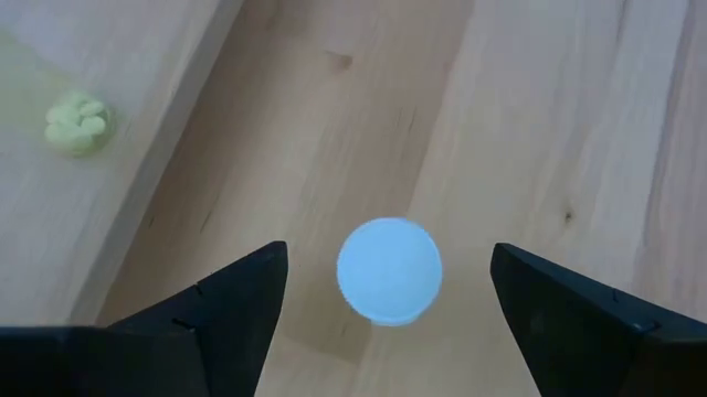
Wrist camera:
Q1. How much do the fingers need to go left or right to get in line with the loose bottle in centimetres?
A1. 0.2 left

